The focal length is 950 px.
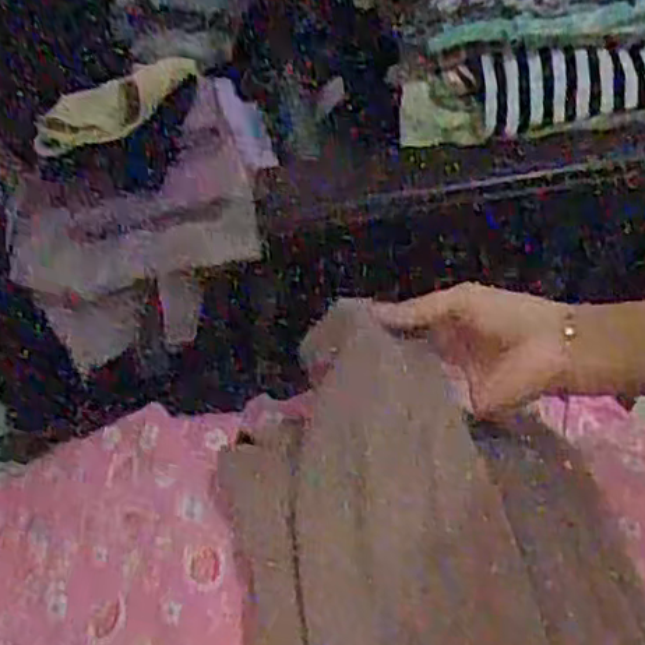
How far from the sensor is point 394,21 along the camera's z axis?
69.1 centimetres

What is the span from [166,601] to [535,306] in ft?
0.822

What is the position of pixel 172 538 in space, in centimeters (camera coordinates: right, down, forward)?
(-8.3, 11.9, 51.8)

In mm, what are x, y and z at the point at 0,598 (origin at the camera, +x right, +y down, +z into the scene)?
(-196, 168, 568)

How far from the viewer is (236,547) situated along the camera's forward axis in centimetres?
50.0

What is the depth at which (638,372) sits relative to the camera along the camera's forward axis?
50.6 cm

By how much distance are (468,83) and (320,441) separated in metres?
0.322

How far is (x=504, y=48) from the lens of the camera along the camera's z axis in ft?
2.318

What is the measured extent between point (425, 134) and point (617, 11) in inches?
6.35

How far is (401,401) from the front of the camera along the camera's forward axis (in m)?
0.532

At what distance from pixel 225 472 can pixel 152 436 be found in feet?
0.295

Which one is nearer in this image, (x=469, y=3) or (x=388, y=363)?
(x=388, y=363)

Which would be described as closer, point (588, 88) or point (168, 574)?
point (168, 574)

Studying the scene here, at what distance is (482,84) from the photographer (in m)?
0.714

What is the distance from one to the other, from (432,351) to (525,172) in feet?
0.945

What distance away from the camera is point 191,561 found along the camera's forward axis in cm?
50.5

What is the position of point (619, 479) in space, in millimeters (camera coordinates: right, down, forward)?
(175, 93, 558)

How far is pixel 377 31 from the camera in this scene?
695mm

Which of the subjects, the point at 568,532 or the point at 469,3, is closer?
the point at 568,532

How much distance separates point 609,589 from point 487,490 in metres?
0.082

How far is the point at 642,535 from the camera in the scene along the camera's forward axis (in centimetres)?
53.1
